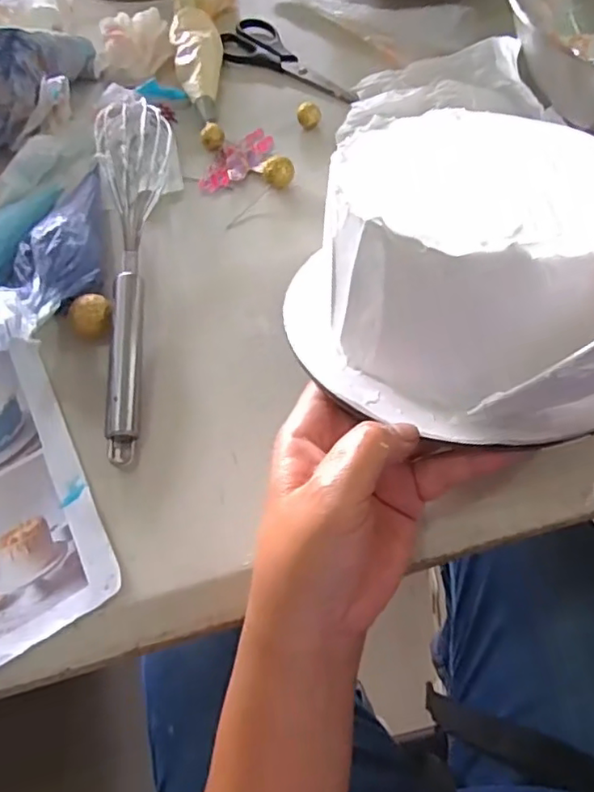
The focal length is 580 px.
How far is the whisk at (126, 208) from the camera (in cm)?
38.3
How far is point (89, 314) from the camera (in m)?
0.349
